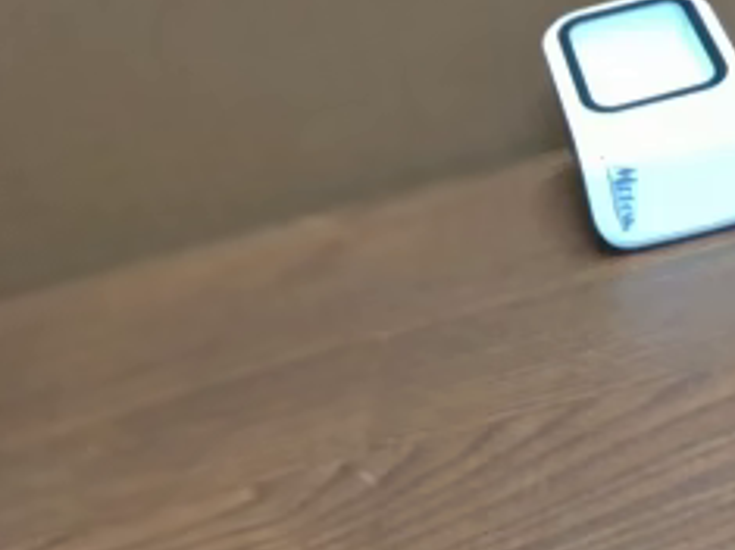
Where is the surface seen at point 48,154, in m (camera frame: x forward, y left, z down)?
(0.638, 0.188, -0.072)

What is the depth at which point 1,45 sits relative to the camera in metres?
0.608

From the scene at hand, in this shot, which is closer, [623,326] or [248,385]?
[623,326]

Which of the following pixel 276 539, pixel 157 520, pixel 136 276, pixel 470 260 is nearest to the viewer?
pixel 276 539

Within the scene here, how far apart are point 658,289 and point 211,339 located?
0.746 feet

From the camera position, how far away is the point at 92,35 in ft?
1.977

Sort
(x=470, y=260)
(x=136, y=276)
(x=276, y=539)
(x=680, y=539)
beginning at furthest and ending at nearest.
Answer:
(x=136, y=276) → (x=470, y=260) → (x=276, y=539) → (x=680, y=539)

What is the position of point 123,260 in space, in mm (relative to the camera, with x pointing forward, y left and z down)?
(669, 152, -9)

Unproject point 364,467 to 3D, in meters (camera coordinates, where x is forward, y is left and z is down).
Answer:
(0.402, 0.000, 0.076)

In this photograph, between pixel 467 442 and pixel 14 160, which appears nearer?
pixel 467 442

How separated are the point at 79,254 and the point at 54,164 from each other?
6.1cm

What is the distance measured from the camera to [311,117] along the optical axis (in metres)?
0.620

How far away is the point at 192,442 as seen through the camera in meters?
0.453

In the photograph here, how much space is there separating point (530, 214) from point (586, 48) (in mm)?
94

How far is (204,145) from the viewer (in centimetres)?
63.2

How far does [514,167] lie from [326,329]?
6.93 inches

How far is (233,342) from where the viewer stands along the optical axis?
522 millimetres

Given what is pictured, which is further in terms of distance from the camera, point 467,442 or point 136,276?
point 136,276

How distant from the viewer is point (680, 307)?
431 millimetres

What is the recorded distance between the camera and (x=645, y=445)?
36.1cm

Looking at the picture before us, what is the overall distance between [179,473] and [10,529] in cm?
7.2

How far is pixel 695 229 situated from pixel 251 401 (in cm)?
22.4

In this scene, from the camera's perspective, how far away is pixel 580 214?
533mm
